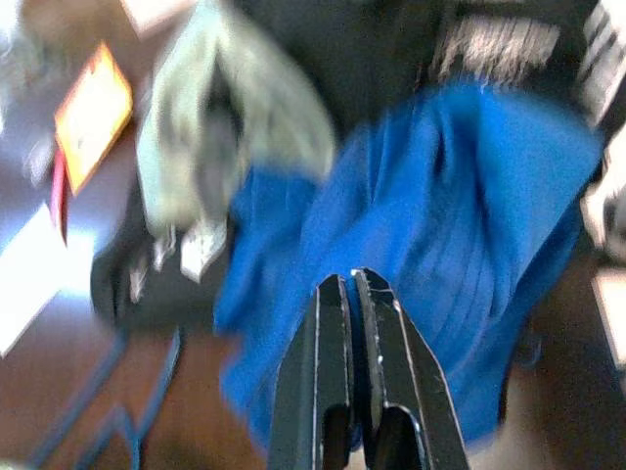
> quick check: pixel (97, 83) or pixel (318, 306) closer to cam?
1. pixel (318, 306) 2. pixel (97, 83)
1. pixel (318, 306)
> From the camera, how far is pixel (296, 454)?
1. 0.206 m 2. 0.061 m 3. 0.092 m 4. 0.137 m
2. 0.061 m
> Need depth of pixel (398, 54) from the camera.
1. 0.059 m 2. 0.258 m 3. 0.123 m 4. 0.028 m
2. 0.258 m
> Measure how far pixel (454, 252) and pixel (393, 305) are from each other.
1. 0.261 m 2. 0.126 m 3. 0.060 m
3. 0.060 m
> What distance separates pixel (393, 305) from the camera?
1. 0.086 m 2. 0.046 m
1. 0.086 m
> Camera distance of pixel (375, 378)?
1. 0.144 m 2. 0.297 m 3. 0.613 m 4. 0.070 m
4. 0.070 m
> depth of pixel (454, 252)
1. 0.041 m 2. 0.137 m 3. 0.092 m 4. 0.062 m
2. 0.137 m
> how far is it pixel (318, 306) to pixel (375, 378)
1. 0.020 m 2. 0.033 m
1. 0.020 m
